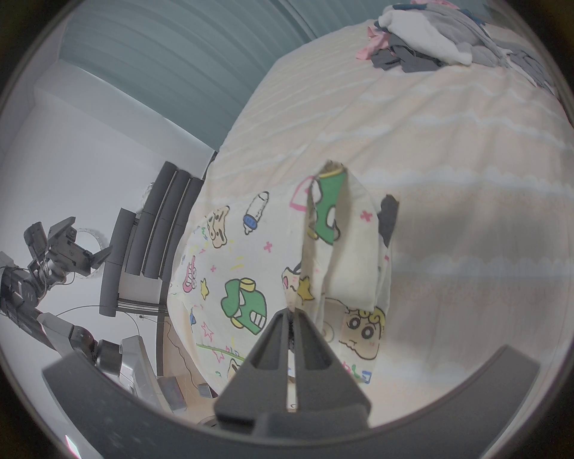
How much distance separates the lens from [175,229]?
1400 mm

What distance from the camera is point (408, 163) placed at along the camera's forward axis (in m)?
0.114

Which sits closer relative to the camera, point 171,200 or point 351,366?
point 351,366

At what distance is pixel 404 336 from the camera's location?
76 millimetres

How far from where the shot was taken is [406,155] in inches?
4.58

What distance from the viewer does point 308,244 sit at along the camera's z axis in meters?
0.079

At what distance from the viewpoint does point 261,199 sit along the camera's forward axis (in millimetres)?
109

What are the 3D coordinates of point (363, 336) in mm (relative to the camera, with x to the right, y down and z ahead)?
(53, 74, 88)

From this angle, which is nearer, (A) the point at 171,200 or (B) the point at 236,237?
(B) the point at 236,237

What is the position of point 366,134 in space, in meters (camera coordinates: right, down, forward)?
(0.093, -0.111, 0.152)

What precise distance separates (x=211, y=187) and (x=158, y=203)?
4.648 ft

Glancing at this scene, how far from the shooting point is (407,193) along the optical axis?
0.356 ft

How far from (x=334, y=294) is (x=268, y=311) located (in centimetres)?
4.6

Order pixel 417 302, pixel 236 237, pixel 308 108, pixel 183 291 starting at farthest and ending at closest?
1. pixel 308 108
2. pixel 183 291
3. pixel 236 237
4. pixel 417 302

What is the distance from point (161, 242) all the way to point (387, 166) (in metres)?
1.763

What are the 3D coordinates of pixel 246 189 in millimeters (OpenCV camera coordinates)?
(-71, -72, 265)

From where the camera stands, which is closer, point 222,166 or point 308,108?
point 308,108

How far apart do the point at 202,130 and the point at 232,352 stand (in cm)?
211.9

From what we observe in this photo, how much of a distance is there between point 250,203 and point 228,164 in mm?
322

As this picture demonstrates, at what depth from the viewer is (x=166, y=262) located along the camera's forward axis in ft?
4.224

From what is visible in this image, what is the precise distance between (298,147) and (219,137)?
6.367 feet

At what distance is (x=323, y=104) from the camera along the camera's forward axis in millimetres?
225

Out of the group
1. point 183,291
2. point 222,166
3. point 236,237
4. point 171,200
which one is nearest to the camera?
point 236,237
